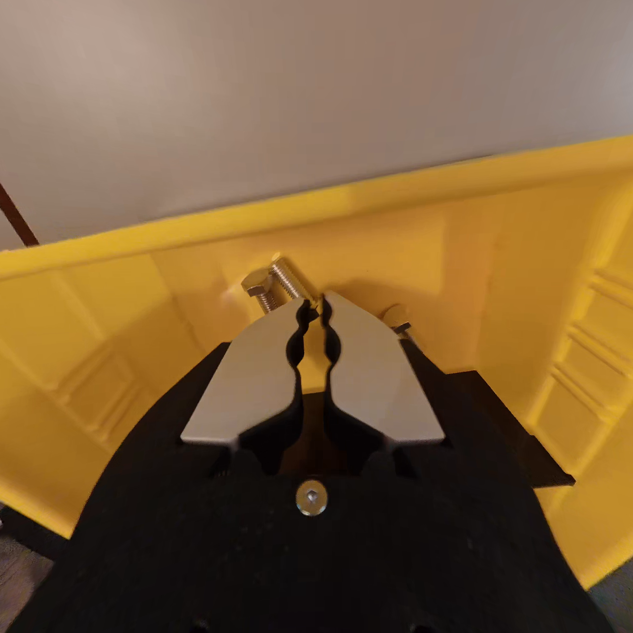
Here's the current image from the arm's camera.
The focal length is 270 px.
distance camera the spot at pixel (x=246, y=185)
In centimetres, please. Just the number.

13.2

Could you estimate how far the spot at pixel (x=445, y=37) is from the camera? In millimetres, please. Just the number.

104

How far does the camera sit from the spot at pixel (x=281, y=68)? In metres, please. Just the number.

0.109

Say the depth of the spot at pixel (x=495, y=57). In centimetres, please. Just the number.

10.7

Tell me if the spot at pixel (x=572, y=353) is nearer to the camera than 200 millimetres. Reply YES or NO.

YES

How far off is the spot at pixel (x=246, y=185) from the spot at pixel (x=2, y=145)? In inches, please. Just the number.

4.4

